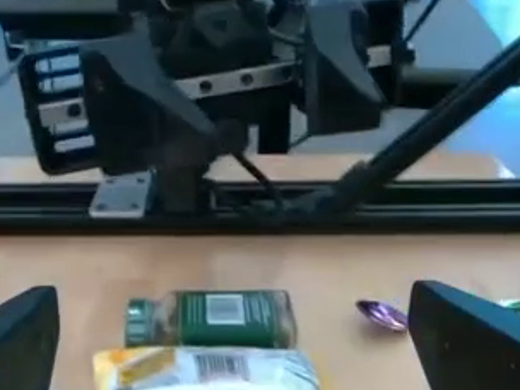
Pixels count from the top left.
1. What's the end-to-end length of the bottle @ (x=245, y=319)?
Roughly 10.8 cm.
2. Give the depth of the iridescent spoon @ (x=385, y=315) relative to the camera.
It's 39.1 cm away.
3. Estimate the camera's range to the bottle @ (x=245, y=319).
Roughly 34.5 cm from the viewpoint.
